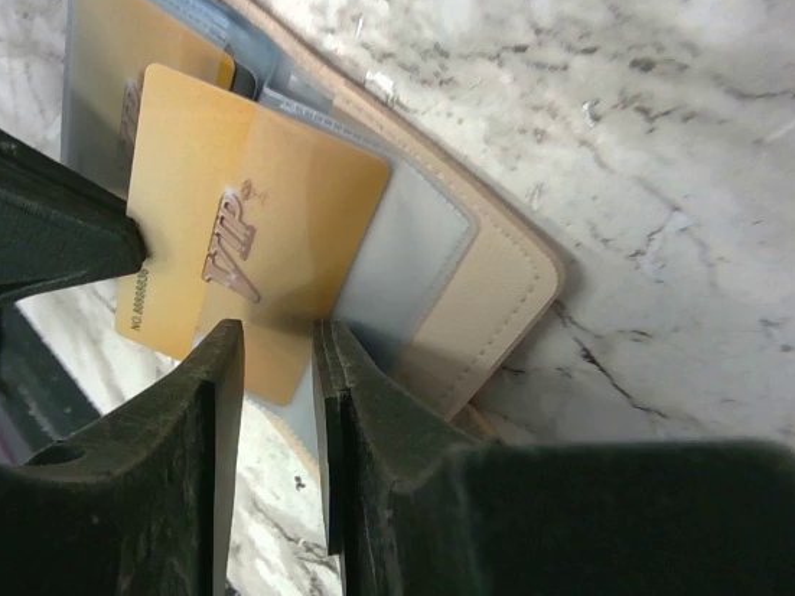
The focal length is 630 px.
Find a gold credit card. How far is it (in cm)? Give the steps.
Pixel: (253, 192)
Edge pixels: (128, 194), (340, 286)
Apparent span = sqrt((340 - 128)^2 + (286 - 194)^2) = 231 px
Real span ≈ 5.5 cm
Distance from the camera = focal length * real span / apparent span = 630 * 5.5 / 231 = 15.0 cm
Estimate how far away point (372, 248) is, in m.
0.134
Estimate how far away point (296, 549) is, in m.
0.205
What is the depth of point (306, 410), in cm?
16.9
